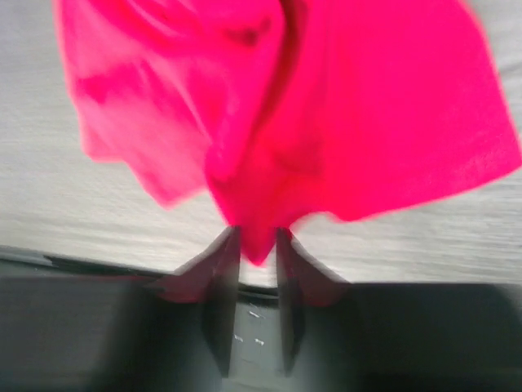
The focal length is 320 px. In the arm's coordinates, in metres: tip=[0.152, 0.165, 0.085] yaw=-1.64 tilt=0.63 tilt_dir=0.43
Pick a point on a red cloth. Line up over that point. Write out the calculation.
Red cloth: at (352, 109)
Going straight down, the gripper lands at: (292, 191)
Offset right in the picture ~ 0.034 m
Offset up in the picture ~ 0.055 m
Picture right, in the arm's axes = (cos(yaw), sin(yaw)) = (cos(-1.64), sin(-1.64)) = (-0.069, -0.998)
Picture up, in the arm's axes = (-sin(yaw), cos(yaw)) = (0.998, -0.069)
Move = offset right * picture right + offset up * picture up = 0.034 * (-0.069, -0.998) + 0.055 * (0.998, -0.069) = (0.053, -0.038) m
Goal = tip + move = (0.152, 0.165) + (0.053, -0.038) = (0.205, 0.127) m
Length of the move = sqrt(0.053**2 + (-0.038)**2) = 0.065 m
Lined up to begin with (within 0.02 m)? 0.065 >= 0.02, so no
